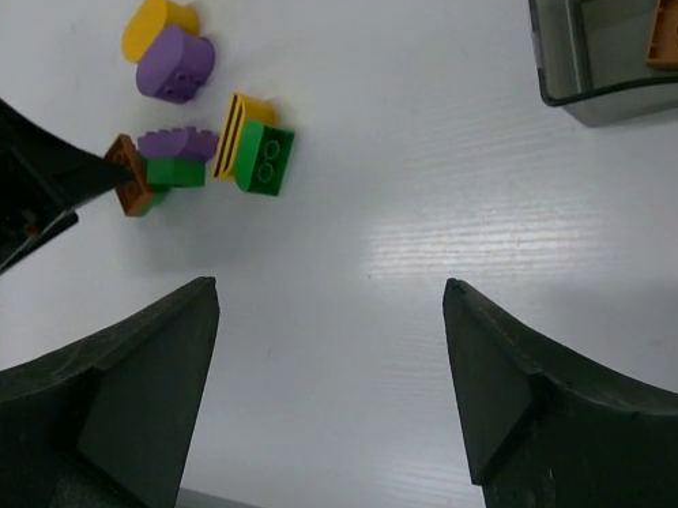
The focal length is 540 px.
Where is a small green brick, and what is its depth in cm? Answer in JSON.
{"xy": [266, 145], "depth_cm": 35.5}
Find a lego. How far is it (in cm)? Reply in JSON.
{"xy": [179, 61], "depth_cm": 40.0}
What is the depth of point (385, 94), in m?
0.33
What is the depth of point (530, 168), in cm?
28.0
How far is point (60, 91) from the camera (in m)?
0.56
